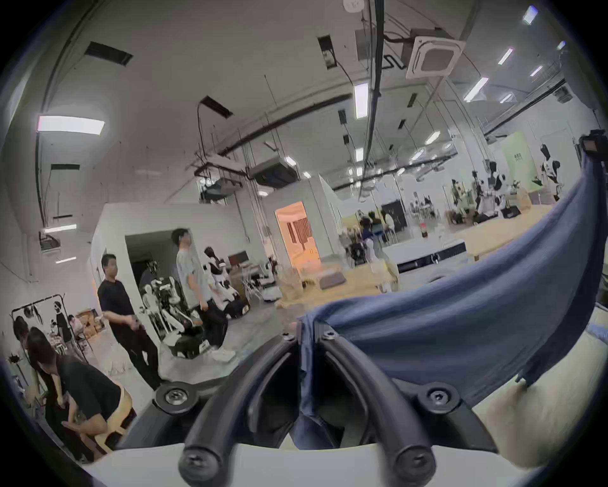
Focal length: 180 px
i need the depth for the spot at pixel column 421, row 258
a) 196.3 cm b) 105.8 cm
b)
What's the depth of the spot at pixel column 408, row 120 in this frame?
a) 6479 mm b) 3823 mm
a)
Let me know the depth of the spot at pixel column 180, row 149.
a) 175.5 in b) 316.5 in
a)
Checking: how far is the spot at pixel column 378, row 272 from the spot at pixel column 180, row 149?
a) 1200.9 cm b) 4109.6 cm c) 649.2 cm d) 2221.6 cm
c)
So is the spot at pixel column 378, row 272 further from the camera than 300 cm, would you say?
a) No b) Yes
a)
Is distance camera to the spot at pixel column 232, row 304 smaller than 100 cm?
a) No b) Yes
a)
